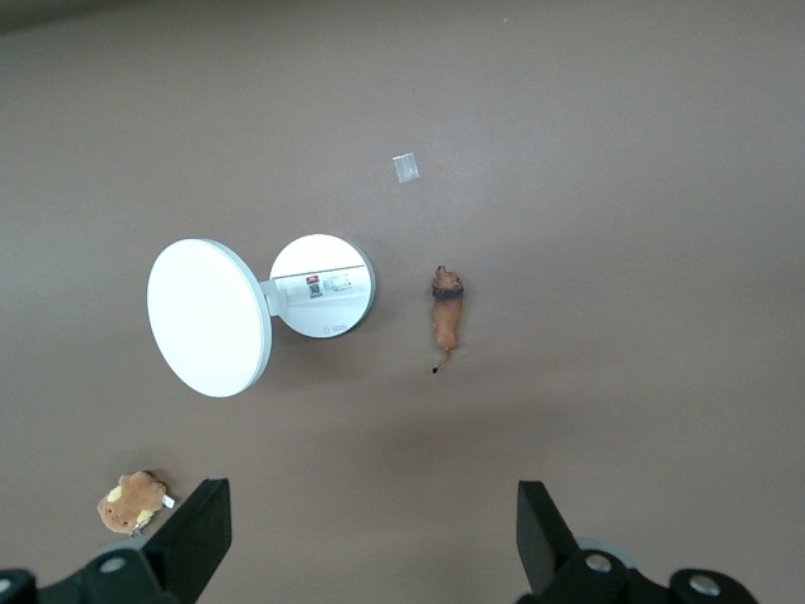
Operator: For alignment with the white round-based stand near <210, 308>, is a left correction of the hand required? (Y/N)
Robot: Y.
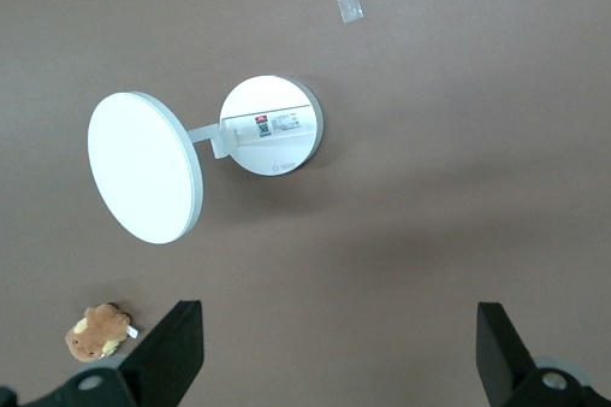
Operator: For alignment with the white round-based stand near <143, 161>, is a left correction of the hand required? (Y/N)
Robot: Y.
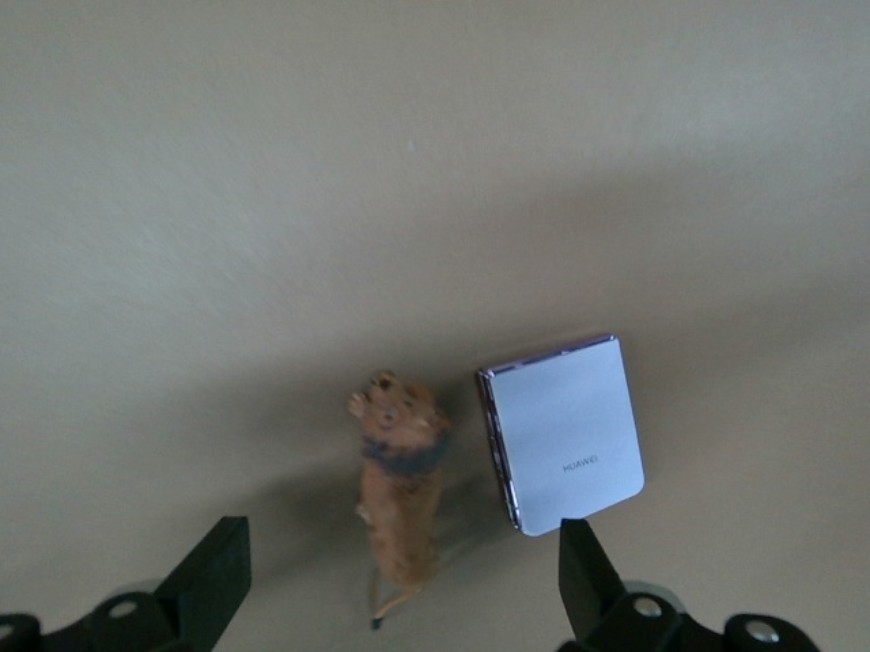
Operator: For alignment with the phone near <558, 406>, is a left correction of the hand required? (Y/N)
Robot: N.
